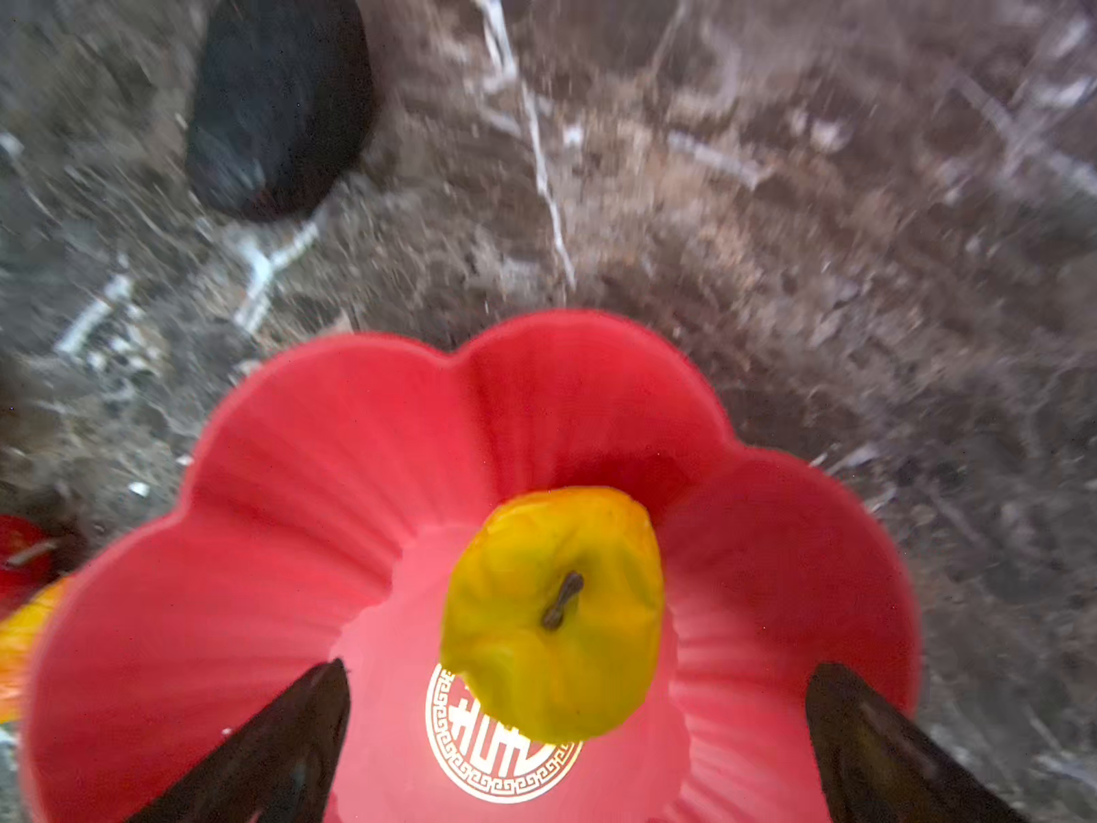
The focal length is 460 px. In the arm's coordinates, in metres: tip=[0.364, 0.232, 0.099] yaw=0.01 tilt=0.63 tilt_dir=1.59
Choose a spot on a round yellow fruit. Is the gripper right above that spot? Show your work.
Round yellow fruit: pixel (554, 592)
Spot straight below the gripper: (568, 657)
Gap right in the image ≈ -0.004 m
Gap up in the image ≈ 0.014 m
Image right, in the arm's axes = (cos(yaw), sin(yaw)) = (cos(0.01), sin(0.01)) = (1.000, 0.010)
Image up, in the arm's axes = (-sin(yaw), cos(yaw)) = (-0.010, 1.000)
Move = gap right · image right + gap up · image up = -0.004 · (1.000, 0.010) + 0.014 · (-0.010, 1.000) = (-0.004, 0.014) m
Goal = tip + move = (0.364, 0.232) + (-0.004, 0.014) = (0.360, 0.246) m
Length of the move = √((-0.004)² + 0.014²) = 0.015 m
Lined up (within 0.02 m)? 0.015 < 0.02, so yes
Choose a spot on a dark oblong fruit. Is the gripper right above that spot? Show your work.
Dark oblong fruit: pixel (284, 84)
Spot straight below the gripper: (568, 657)
Gap right in the image ≈ -0.099 m
Gap up in the image ≈ 0.172 m
Image right, in the arm's axes = (cos(yaw), sin(yaw)) = (cos(0.01), sin(0.01)) = (1.000, 0.010)
Image up, in the arm's axes = (-sin(yaw), cos(yaw)) = (-0.010, 1.000)
Move = gap right · image right + gap up · image up = -0.099 · (1.000, 0.010) + 0.172 · (-0.010, 1.000) = (-0.101, 0.171) m
Goal = tip + move = (0.364, 0.232) + (-0.101, 0.171) = (0.263, 0.403) m
Length of the move = √((-0.101)² + 0.171²) = 0.199 m
Lined up (within 0.02 m)? 0.199 ≥ 0.02, so no
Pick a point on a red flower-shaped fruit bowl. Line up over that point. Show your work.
Red flower-shaped fruit bowl: pixel (362, 455)
Spot straight below the gripper: (568, 657)
Gap right in the image ≈ -0.070 m
Gap up in the image ≈ 0.050 m
Image right, in the arm's axes = (cos(yaw), sin(yaw)) = (cos(0.01), sin(0.01)) = (1.000, 0.010)
Image up, in the arm's axes = (-sin(yaw), cos(yaw)) = (-0.010, 1.000)
Move = gap right · image right + gap up · image up = -0.070 · (1.000, 0.010) + 0.050 · (-0.010, 1.000) = (-0.071, 0.049) m
Goal = tip + move = (0.364, 0.232) + (-0.071, 0.049) = (0.293, 0.281) m
Length of the move = √((-0.071)² + 0.049²) = 0.086 m
Already lined up (within 0.02 m)? 0.086 ≥ 0.02, so no
